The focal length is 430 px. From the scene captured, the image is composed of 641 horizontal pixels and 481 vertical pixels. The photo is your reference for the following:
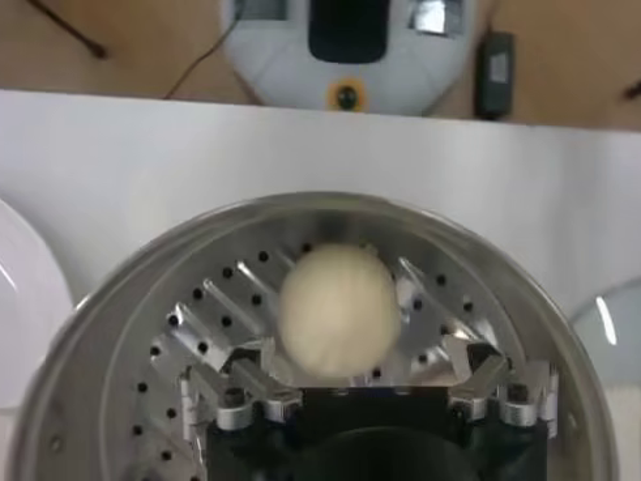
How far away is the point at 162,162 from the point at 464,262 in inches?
11.64

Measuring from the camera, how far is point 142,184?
41.7 centimetres

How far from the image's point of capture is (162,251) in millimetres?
205

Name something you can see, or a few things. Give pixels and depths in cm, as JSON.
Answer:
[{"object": "steamer floor", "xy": [131, 381], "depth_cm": 27.5}]

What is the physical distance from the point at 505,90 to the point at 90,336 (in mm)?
1158

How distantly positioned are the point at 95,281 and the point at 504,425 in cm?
38.6

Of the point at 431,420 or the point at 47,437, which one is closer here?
the point at 431,420

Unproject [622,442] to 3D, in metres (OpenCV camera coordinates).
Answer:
(0.166, 0.111, 0.227)

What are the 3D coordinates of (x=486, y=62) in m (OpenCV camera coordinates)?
(0.438, -0.469, 1.119)

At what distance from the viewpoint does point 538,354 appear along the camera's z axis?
24.7cm

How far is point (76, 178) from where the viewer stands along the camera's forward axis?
41.8 centimetres

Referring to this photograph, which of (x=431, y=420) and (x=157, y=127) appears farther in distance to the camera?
(x=157, y=127)

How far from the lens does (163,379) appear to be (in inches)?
10.92

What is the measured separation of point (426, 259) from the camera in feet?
0.890

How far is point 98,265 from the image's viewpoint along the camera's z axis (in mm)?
415

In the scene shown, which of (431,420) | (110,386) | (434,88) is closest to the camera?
(431,420)

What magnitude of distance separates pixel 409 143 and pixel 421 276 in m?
0.185

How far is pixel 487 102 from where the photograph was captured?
3.639ft
